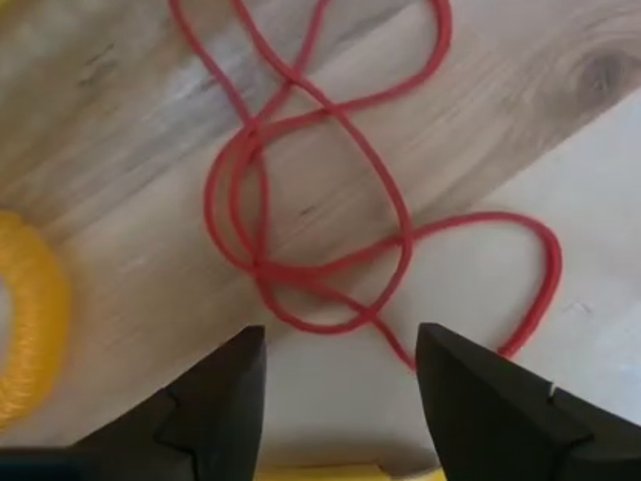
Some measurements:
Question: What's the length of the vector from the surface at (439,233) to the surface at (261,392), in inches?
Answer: Best guess: 2in.

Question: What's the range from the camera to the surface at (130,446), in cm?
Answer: 6cm.

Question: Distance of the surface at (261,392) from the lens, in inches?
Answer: Maybe 4in.

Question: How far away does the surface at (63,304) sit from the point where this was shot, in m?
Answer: Depth: 0.10m.

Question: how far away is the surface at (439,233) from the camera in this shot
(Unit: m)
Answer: Depth: 0.11m.

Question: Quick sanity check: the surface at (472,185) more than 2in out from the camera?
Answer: yep

